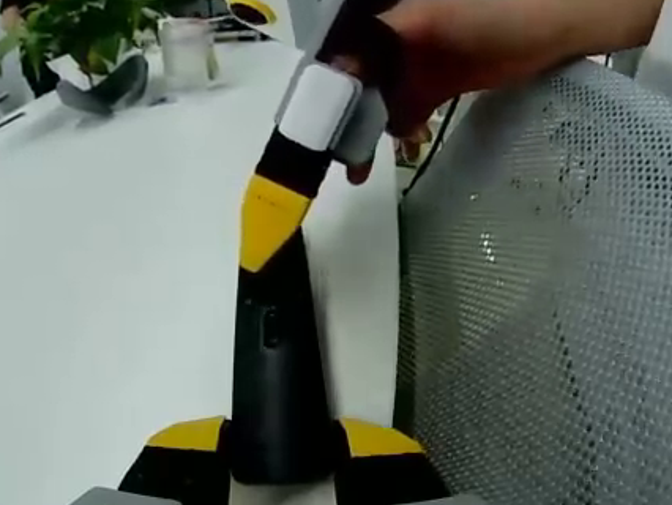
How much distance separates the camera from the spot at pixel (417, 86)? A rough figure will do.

15 cm

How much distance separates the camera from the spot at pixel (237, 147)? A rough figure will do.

32 cm

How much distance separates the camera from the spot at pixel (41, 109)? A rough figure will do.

55 cm

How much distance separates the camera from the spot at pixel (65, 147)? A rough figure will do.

33 cm

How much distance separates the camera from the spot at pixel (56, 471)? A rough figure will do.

8 cm

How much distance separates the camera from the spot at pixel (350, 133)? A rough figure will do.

14 cm

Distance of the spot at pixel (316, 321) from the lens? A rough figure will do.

17 cm

